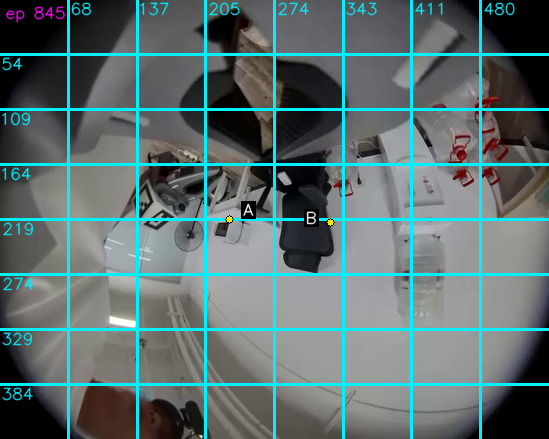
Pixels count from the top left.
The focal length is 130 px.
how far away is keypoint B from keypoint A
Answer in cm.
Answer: Approximately 101.2 cm
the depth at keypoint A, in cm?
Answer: Approximately 135.6 cm
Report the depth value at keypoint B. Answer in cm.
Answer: Approximately 107.5 cm
